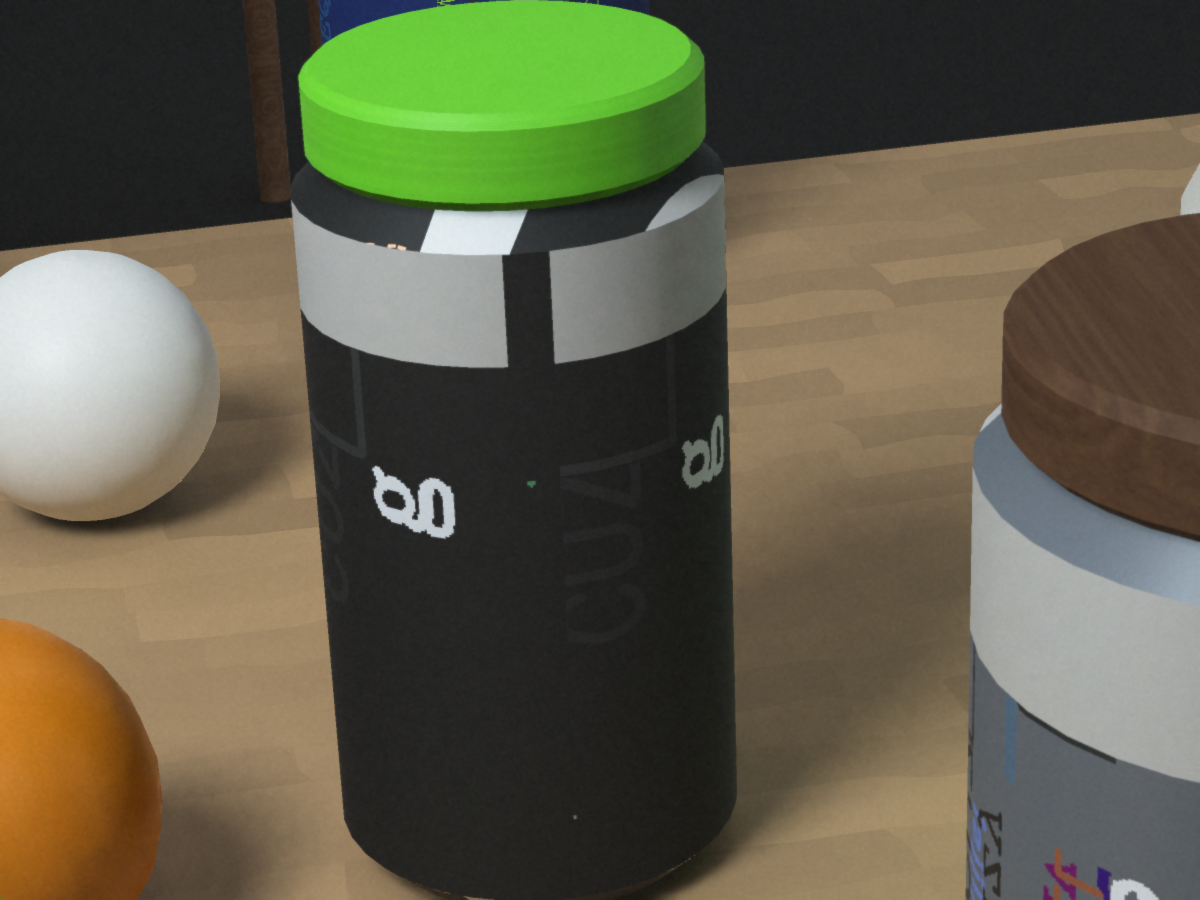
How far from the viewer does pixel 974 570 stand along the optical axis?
37.0 cm

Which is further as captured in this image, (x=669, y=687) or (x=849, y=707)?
(x=849, y=707)

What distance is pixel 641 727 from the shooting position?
47.2 centimetres

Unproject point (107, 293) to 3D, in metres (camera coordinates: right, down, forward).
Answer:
(-0.100, -0.032, 0.602)

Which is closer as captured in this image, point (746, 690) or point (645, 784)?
point (645, 784)

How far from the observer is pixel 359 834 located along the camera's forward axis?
49.5 centimetres

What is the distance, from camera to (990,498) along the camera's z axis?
1.176ft

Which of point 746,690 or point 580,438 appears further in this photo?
point 746,690

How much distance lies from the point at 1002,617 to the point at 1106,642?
0.020 m

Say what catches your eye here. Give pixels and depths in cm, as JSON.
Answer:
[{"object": "jar", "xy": [521, 444], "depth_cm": 44.6}]

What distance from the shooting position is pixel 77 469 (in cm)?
60.1

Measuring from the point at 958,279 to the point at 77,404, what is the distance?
0.242 metres

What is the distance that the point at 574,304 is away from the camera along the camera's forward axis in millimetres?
438

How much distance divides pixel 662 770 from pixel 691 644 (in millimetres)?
21

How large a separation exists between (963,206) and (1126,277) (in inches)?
16.46

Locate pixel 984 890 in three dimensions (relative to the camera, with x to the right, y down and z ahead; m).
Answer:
(0.049, 0.056, 0.380)

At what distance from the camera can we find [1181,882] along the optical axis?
0.347 meters

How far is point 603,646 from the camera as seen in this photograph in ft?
1.518
